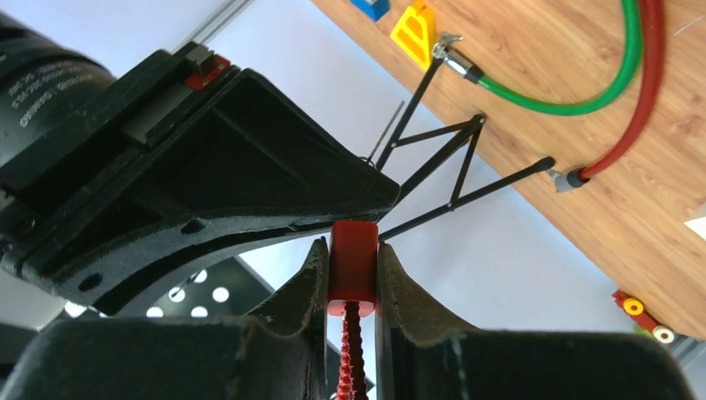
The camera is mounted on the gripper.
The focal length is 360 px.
For the log: distance between the spot at pixel 313,300 and the spot at pixel 467,183?
A. 46 centimetres
B. 112 centimetres
C. 72 centimetres
C

For the log: distance between the spot at pixel 225,342 and the spot at pixel 435,278?
A. 74 centimetres
B. 36 centimetres
A

For the log: distance between the spot at pixel 258,334 and the spot at pixel 410,45?
A. 34 centimetres
B. 61 centimetres
C. 112 centimetres
B

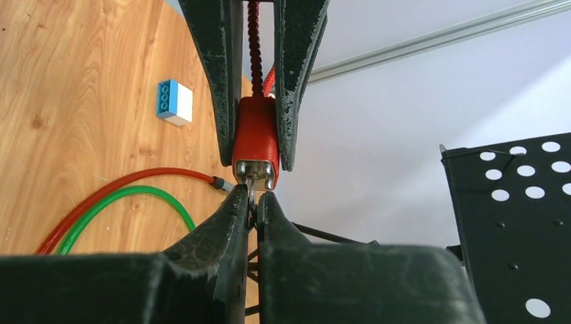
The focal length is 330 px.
For the log: distance between the spot at pixel 39,120 and the spot at pixel 440,192?
A. 27 centimetres
B. 122 centimetres
C. 45 centimetres
D. 74 centimetres
D

For the log: distance between the spot at pixel 264,90 and the spot at pixel 541,49?
A. 124 centimetres
B. 85 centimetres
B

For the log: distance between the spot at pixel 561,153 and the spot at pixel 163,104?
A. 478 centimetres
B. 245 centimetres
C. 64 centimetres
D. 126 centimetres
C

